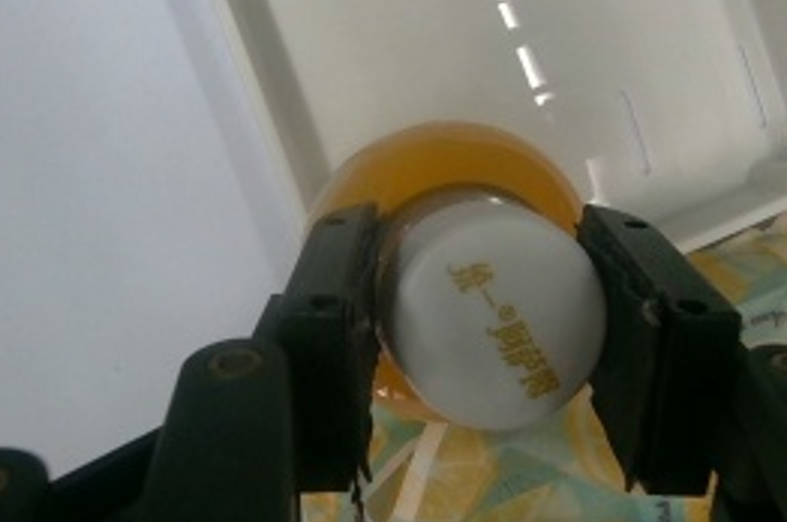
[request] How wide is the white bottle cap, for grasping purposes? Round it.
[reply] approx. 3 cm
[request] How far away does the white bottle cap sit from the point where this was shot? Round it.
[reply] approx. 9 cm
